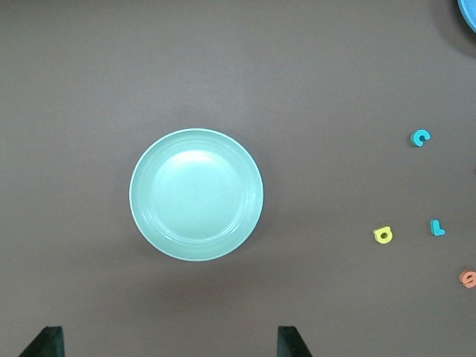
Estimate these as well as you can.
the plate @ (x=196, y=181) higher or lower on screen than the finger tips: higher
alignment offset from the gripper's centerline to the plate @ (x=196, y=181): right by 0.013 meters; up by 0.052 meters
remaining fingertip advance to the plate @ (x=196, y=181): 0.392 meters
